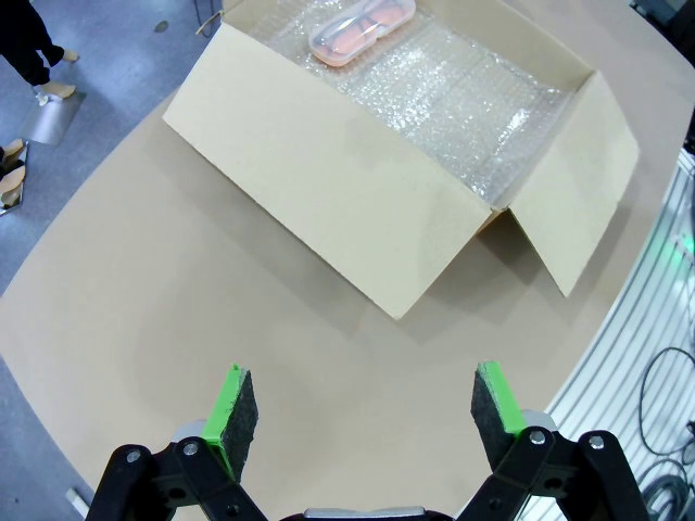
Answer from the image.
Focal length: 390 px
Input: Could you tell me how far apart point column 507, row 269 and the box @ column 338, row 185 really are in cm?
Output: 21.0
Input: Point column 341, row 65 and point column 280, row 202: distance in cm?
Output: 20.5
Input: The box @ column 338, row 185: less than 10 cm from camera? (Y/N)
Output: N
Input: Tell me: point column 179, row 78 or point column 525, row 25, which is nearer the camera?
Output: point column 525, row 25
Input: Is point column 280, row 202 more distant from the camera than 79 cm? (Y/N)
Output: N
